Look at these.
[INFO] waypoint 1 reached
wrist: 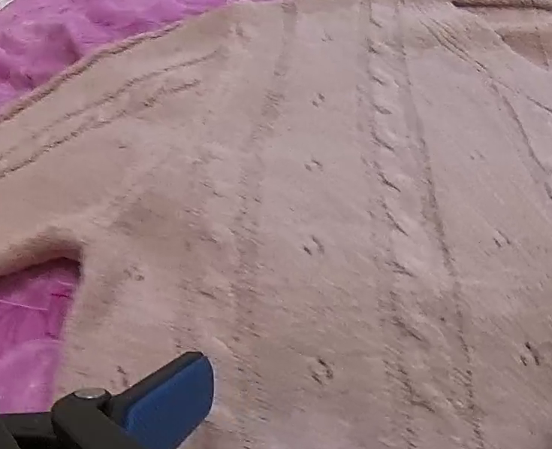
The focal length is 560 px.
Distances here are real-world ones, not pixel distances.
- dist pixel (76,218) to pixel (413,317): 14.5 centimeters.
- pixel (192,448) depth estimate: 17.2 centimeters.
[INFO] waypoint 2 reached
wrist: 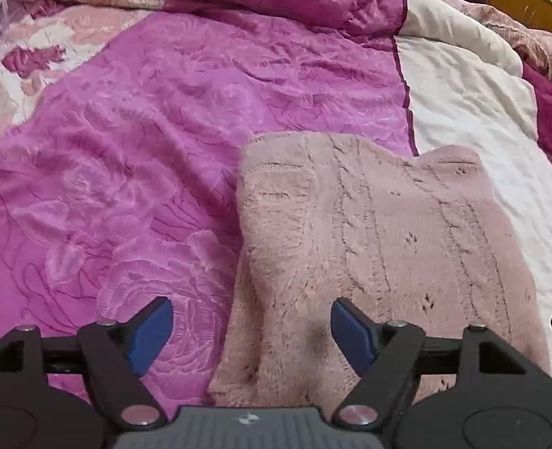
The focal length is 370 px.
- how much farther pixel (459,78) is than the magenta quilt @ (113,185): 26.9 centimeters.
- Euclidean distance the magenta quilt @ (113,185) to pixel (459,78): 55.9 centimeters.
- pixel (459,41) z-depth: 56.6 centimeters.
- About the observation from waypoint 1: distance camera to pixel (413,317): 18.4 centimeters.
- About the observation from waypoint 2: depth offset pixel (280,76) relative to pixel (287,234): 24.0 centimeters.
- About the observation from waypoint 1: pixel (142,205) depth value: 24.1 centimeters.
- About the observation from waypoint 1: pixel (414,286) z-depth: 19.1 centimeters.
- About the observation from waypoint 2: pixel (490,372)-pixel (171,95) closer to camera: Pixel (490,372).
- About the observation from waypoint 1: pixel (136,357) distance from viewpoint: 19.5 centimeters.
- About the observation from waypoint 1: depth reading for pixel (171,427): 11.7 centimeters.
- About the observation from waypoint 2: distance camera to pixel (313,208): 21.8 centimeters.
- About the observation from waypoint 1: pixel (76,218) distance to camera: 23.1 centimeters.
